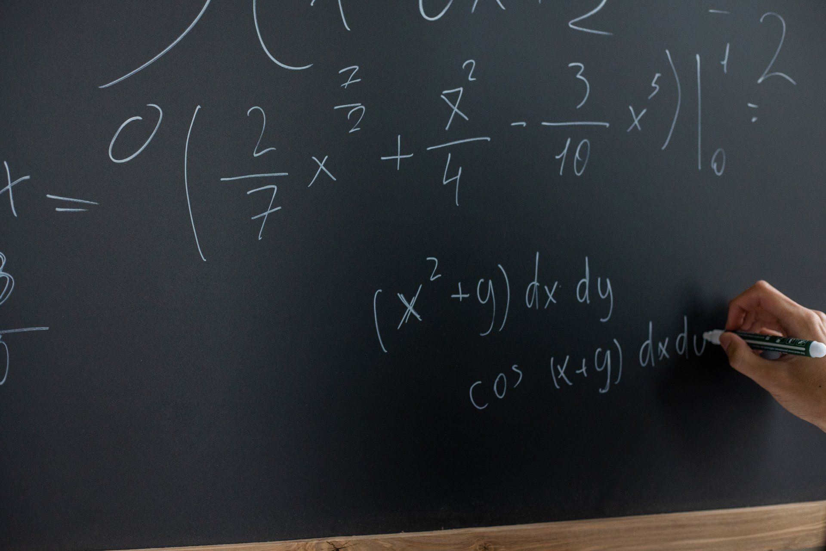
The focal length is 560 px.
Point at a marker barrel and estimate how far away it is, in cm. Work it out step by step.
Position in the image: (778, 344)
Endpoints: (732, 331), (817, 356)
Apparent size = √((817 − 732)² + (356 − 331)²) = 89 px
Actual size ≈ 9.5 cm
Distance = focal length × actual size / apparent size = 560 × 9.5 / 89 = 59.8 cm
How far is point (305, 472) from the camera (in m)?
0.595
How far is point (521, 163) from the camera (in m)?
0.618
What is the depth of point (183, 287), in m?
0.578
